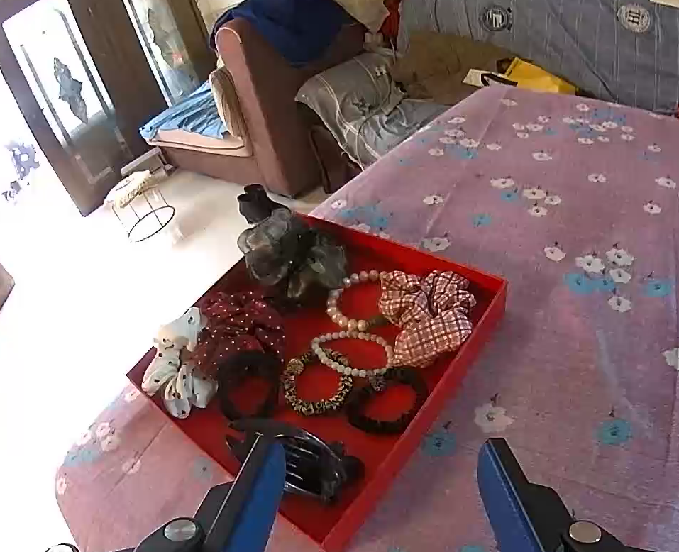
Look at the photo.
Input: How far is the spot at (21, 406) from me, looking through this camera in m? Number only.
Output: 1.64
Input: dist the spot at (623, 484) to the spot at (54, 349) in m? Number only.
Output: 2.36
Input: Work out how far the spot at (623, 484) is from the camera's viewpoint. Measure in m. Number only.
Output: 0.21
Input: The spot at (414, 90) is how far from the spot at (660, 147) in m? Number only.
Output: 1.34
Input: Check whether the distance from the camera to the spot at (660, 147) is below 0.9 m. (yes/no)
Output: Yes
